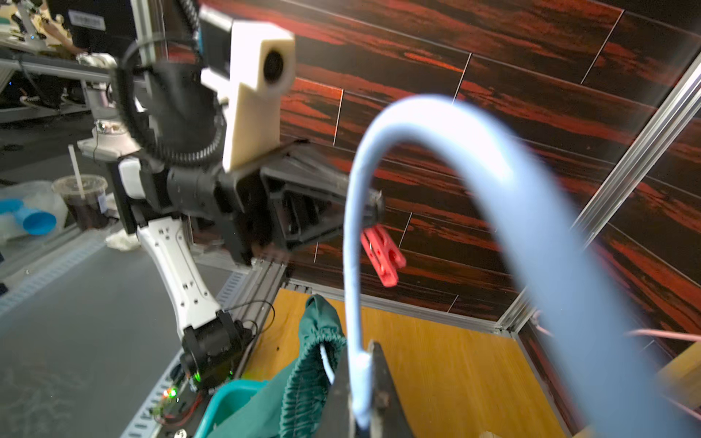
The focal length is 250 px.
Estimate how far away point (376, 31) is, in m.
0.47
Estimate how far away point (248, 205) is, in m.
0.17
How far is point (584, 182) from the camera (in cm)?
57.2
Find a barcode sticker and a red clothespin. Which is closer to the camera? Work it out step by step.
Barcode sticker: pixel (86, 20), depth ≈ 52.0 cm
Red clothespin: pixel (380, 244), depth ≈ 17.9 cm
Comparison: 17.9 < 52.0
Closer: red clothespin
